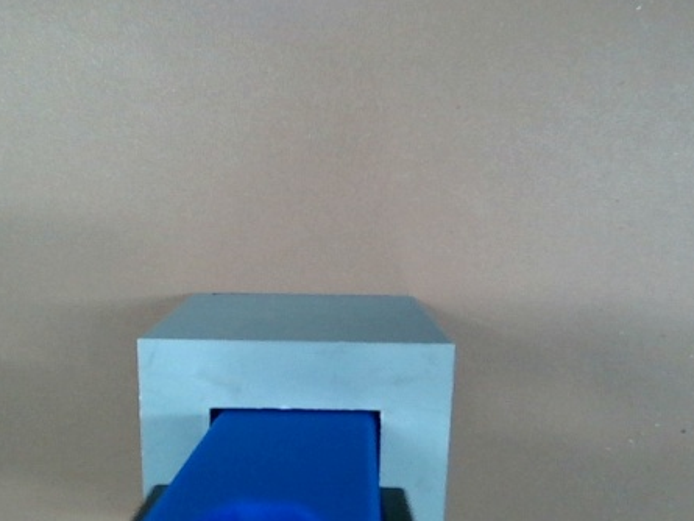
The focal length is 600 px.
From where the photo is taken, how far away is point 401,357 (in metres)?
0.167

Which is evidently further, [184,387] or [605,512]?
[605,512]

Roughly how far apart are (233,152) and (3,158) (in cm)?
9.0

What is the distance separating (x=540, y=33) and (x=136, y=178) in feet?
0.547

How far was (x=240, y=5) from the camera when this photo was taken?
0.757ft

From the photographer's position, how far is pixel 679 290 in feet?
0.838

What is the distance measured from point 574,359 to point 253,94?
17.1 centimetres

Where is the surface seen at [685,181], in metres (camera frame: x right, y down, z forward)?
(0.137, -0.032, 0.250)

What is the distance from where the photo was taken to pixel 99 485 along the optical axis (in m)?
0.250

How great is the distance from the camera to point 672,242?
253 millimetres

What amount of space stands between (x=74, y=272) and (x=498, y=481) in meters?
0.201

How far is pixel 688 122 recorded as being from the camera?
9.73 inches

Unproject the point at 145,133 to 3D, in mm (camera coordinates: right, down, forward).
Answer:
(-78, -49, 234)

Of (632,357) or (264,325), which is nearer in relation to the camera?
(264,325)

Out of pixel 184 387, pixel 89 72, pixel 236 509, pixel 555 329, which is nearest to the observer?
pixel 236 509

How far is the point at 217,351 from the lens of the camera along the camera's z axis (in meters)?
0.164

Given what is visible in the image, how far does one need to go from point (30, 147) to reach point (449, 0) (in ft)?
0.563

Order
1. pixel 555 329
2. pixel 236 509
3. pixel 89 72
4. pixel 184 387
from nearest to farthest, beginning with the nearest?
pixel 236 509
pixel 184 387
pixel 89 72
pixel 555 329

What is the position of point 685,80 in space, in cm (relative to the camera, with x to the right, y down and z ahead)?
(13.3, -7.1, 24.5)

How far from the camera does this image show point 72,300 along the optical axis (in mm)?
240

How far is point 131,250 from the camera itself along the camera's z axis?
0.239 m

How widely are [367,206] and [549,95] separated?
0.083 m

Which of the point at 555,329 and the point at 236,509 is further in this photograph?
the point at 555,329
